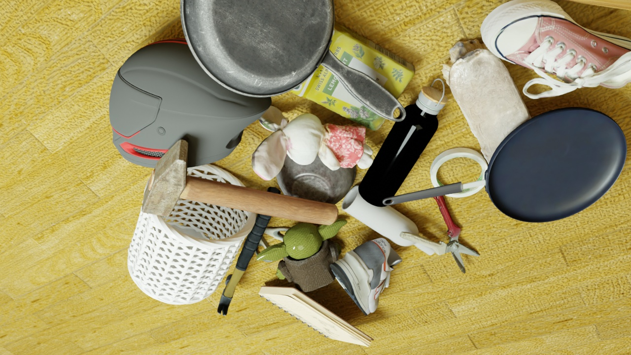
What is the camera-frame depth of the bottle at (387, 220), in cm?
82.9
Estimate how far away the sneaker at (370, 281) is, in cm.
88.4
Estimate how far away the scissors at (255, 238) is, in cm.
91.5
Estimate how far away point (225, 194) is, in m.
0.677
